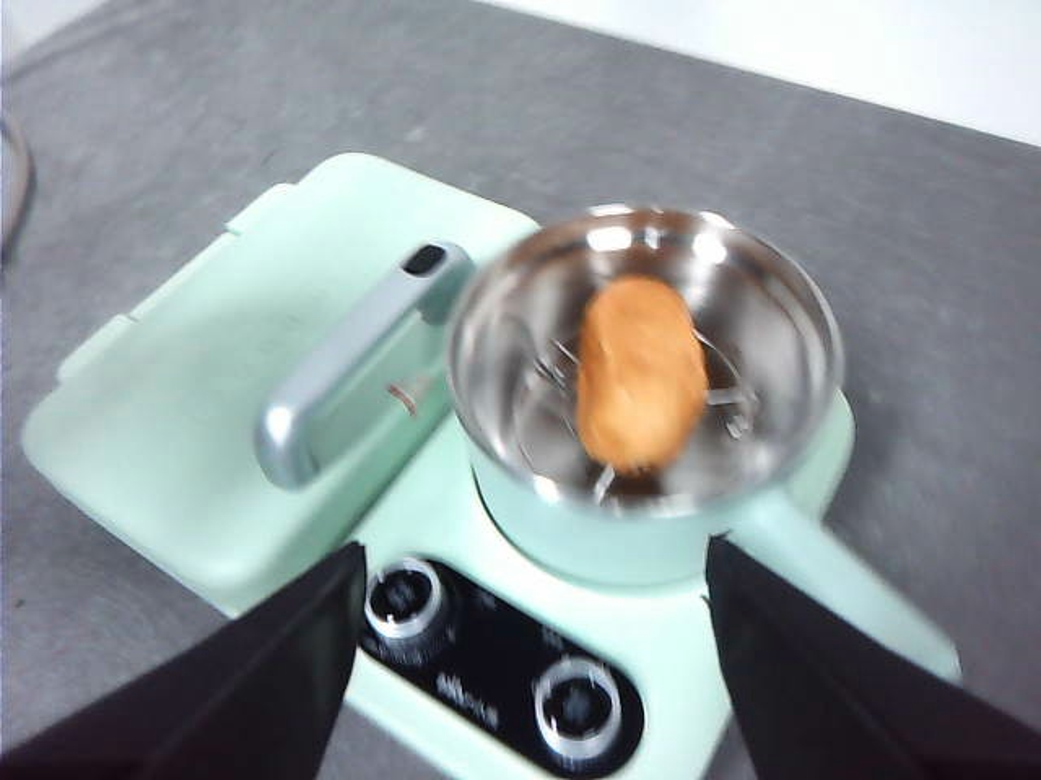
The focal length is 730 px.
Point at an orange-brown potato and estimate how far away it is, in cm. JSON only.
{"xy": [641, 358], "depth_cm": 29.4}
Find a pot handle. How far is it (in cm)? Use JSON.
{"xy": [786, 540], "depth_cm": 26.6}
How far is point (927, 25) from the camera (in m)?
0.540
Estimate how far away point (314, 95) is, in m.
0.661
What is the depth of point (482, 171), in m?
0.585
